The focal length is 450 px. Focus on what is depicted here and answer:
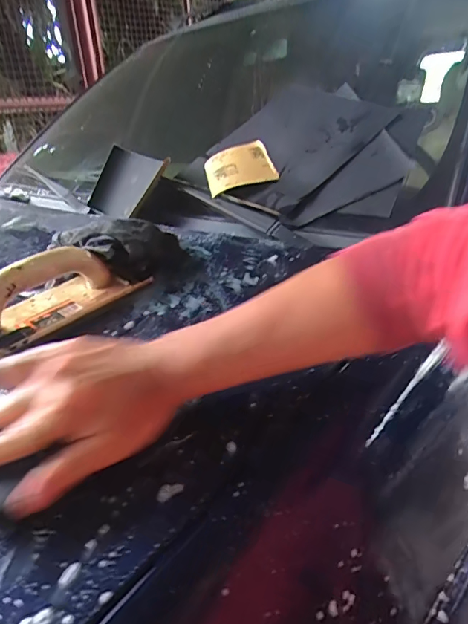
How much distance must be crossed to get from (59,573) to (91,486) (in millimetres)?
59

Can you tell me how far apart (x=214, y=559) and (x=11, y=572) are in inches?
5.04

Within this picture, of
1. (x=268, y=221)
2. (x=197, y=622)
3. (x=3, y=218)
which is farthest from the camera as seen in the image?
(x=3, y=218)

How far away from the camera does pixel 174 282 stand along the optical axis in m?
0.558

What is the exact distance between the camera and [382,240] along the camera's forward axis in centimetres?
33.2

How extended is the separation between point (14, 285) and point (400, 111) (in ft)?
2.293

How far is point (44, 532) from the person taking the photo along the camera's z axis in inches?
11.96

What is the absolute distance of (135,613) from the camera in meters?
0.266

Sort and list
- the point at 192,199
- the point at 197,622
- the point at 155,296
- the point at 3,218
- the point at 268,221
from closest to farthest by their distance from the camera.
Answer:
the point at 197,622 < the point at 155,296 < the point at 268,221 < the point at 192,199 < the point at 3,218

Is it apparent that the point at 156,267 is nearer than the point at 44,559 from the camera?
No

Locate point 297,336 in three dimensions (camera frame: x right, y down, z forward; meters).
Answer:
(0.048, 0.018, 0.339)

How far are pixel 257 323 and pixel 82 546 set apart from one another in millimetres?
189

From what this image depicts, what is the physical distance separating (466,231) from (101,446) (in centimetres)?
28.6

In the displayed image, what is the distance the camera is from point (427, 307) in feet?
0.990

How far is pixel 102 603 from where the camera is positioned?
0.269m

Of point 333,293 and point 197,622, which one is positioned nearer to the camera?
point 197,622

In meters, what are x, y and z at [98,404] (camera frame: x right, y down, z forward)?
(-0.094, 0.064, 0.313)

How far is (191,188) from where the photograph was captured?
2.796 feet

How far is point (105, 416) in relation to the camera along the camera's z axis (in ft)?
1.028

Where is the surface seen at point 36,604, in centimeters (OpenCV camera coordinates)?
(-11.8, 17.4, 26.9)

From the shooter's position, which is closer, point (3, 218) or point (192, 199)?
point (192, 199)

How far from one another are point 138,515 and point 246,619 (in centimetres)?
9.4

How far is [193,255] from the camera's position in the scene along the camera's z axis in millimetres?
626
